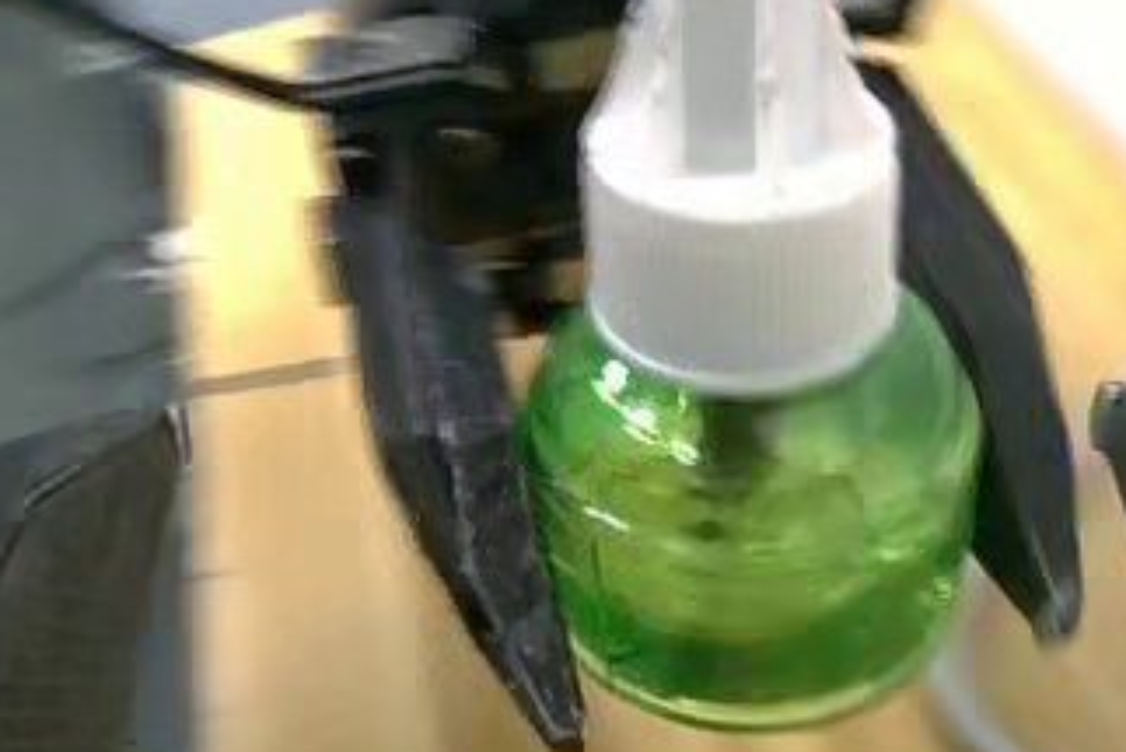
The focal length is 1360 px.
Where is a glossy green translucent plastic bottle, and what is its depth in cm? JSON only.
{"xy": [757, 557], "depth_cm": 11.1}
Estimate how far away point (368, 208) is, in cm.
17.4
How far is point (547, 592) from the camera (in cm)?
12.2
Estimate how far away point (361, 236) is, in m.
0.17
